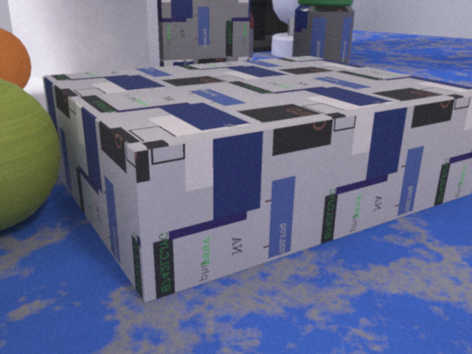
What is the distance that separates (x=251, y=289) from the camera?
0.597ft

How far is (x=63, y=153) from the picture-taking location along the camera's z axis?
25.6 centimetres

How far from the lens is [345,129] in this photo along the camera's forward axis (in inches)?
7.77

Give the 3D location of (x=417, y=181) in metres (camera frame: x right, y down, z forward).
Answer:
(0.092, 0.002, 0.237)

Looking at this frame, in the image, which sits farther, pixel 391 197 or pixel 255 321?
pixel 391 197

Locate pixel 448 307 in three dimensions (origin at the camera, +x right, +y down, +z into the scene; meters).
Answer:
(0.079, 0.049, 0.173)

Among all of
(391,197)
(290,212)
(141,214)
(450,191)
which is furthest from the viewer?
(450,191)

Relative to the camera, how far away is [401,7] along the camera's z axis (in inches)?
111.20

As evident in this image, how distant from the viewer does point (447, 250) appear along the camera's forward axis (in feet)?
0.69

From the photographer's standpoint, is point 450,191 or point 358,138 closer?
point 358,138

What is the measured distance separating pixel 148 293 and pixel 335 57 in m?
0.37

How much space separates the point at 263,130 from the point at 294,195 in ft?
0.11

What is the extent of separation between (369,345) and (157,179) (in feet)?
0.29

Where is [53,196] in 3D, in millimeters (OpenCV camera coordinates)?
(-101, 11, 259)

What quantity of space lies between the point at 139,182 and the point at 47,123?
3.29 inches

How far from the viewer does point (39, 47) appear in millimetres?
507

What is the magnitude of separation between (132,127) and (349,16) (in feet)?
1.17

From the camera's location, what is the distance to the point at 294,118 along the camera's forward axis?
18.9cm

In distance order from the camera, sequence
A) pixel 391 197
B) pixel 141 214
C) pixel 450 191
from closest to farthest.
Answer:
pixel 141 214
pixel 391 197
pixel 450 191

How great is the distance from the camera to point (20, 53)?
406 millimetres

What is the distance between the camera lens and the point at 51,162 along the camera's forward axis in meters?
0.21

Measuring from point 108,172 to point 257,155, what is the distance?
0.06m

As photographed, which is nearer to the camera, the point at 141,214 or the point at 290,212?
the point at 141,214
